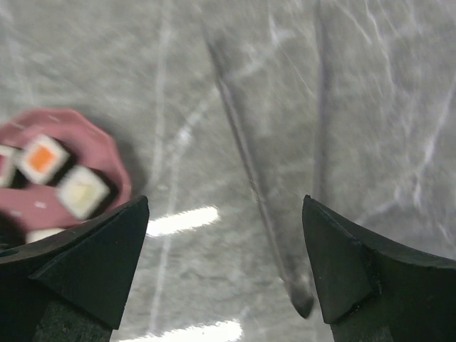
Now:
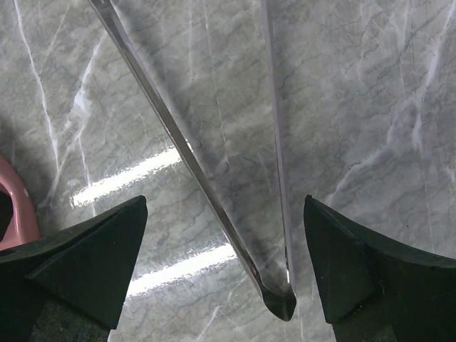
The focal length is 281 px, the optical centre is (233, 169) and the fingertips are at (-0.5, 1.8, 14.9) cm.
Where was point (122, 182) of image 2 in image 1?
[198, 194]
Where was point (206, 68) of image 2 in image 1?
[273, 128]
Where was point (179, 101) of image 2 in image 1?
[251, 145]
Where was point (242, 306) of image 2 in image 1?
[268, 310]
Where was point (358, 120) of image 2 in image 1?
[374, 179]
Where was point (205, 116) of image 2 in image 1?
[266, 157]
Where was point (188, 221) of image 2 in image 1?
[240, 232]
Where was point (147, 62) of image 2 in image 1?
[237, 117]
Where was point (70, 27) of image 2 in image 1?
[191, 90]
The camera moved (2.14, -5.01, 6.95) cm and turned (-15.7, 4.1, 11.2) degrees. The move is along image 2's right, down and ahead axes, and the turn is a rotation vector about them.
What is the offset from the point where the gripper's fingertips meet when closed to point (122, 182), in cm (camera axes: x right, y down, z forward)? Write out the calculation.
In image 1: (198, 194)
Lens distortion: small
Corrected for the turn = (198, 194) rotated by (15.7, -4.1, -11.2) degrees = (175, 125)
Disparity in y = 125 - 182 = -57 px
Pixels from centre = 125 - 169 = -44 px
Depth = (focal length · move down - pixels from centre · move ahead) / disparity = (281 · (-5.01) - (-44) · 6.95) / (-57) = (-1407.81 - (-305.8)) / (-57) = -1102.01 / (-57) = 19.3 cm
Right of the camera = (x - centre x) · depth / focal length = (122 - 233) · 19.3 / 281 = -7.6 cm
Down from the camera = (y - centre y) · depth / focal length = (182 - 169) · 19.3 / 281 = 0.9 cm
Offset = (right, down, depth) - fingertips = (-7.6, 0.9, 19.3) - (-0.5, 1.8, 14.9) = (-7.1, -0.9, 4.4) cm
Between the fingers? no
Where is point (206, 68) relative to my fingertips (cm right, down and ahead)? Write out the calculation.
In image 1: (273, 128)
Lens distortion: small
Corrected for the turn = (273, 128) rotated by (15.7, -4.1, -11.2) degrees = (238, 39)
Disparity in x = 238 - 206 = 32 px
Pixels from centre = 238 - 233 = 5 px
Depth = (focal length · move right - pixels from centre · move ahead) / disparity = (281 · 2.14 - 5 · 6.95) / 32 = (601.34 - 34.75) / 32 = 566.59 / 32 = 17.7 cm
Right of the camera = (x - centre x) · depth / focal length = (206 - 233) · 17.7 / 281 = -1.7 cm
Down from the camera = (y - centre y) · depth / focal length = (68 - 169) · 17.7 / 281 = -6.4 cm
Offset = (right, down, depth) - fingertips = (-1.7, -6.4, 17.7) - (-0.5, 1.8, 14.9) = (-1.2, -8.2, 2.8) cm
Between the fingers? no
